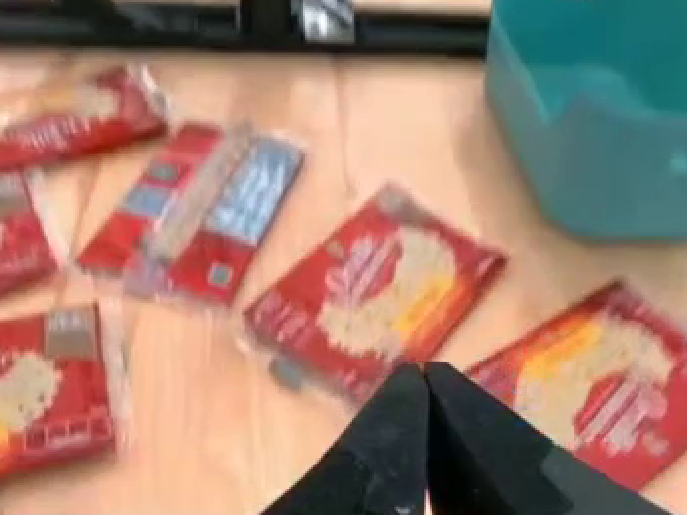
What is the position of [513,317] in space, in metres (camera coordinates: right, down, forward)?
(0.111, 0.040, 0.414)

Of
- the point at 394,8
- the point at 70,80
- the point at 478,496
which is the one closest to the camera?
the point at 478,496

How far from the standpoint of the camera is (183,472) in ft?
1.071

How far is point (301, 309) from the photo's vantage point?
391 millimetres

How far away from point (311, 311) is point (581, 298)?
0.185 m

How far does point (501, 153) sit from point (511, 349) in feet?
0.697

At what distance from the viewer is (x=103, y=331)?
0.377 m

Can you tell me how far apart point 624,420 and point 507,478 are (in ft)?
1.080

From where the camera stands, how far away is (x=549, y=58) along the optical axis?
0.621 m

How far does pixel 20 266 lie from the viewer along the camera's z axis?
398mm

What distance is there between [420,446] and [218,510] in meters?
0.271

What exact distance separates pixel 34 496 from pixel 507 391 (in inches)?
9.99

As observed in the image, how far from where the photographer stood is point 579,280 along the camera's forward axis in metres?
0.442

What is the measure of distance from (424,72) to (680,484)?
0.424 metres

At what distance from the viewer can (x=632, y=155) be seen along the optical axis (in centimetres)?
39.8

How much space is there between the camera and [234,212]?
1.468ft

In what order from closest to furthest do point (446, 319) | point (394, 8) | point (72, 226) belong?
point (446, 319) → point (72, 226) → point (394, 8)

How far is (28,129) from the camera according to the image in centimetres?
49.0

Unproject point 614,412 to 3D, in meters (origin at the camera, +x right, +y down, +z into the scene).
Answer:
(0.154, 0.088, 0.356)

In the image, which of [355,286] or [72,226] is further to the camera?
[72,226]

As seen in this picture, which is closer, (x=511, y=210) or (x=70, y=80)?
(x=511, y=210)

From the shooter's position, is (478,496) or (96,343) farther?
(96,343)

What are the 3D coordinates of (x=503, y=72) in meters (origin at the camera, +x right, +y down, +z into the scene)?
(0.130, -0.149, 0.519)
